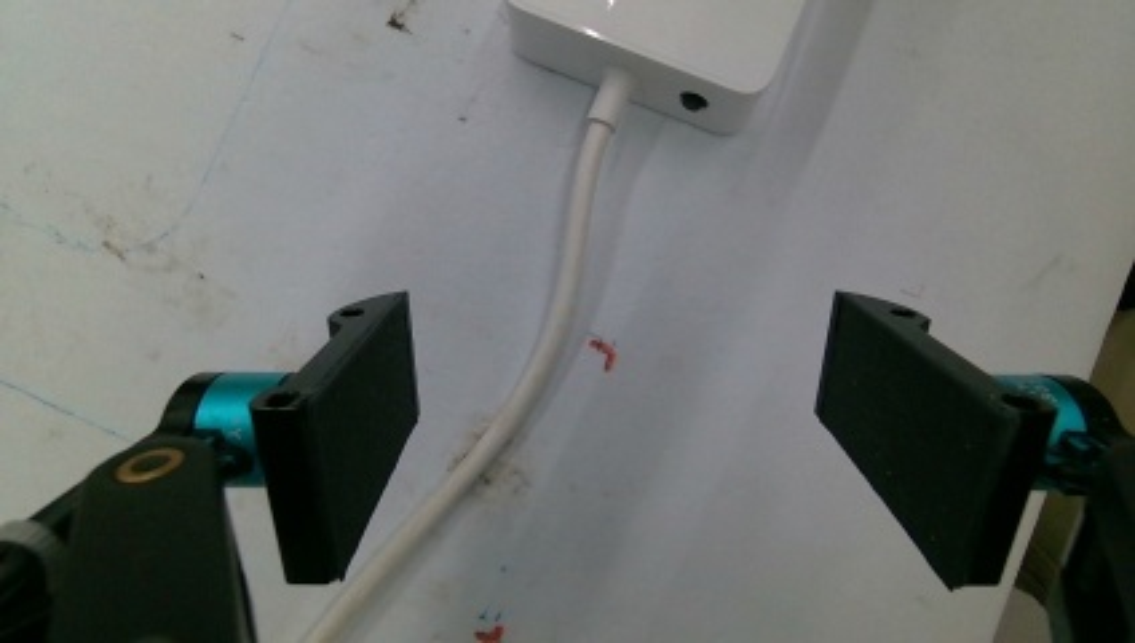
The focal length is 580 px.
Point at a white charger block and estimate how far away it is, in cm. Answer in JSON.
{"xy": [700, 46], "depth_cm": 16.9}
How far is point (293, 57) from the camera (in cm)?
20.5
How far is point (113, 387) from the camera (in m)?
0.198
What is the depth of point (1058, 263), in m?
0.188
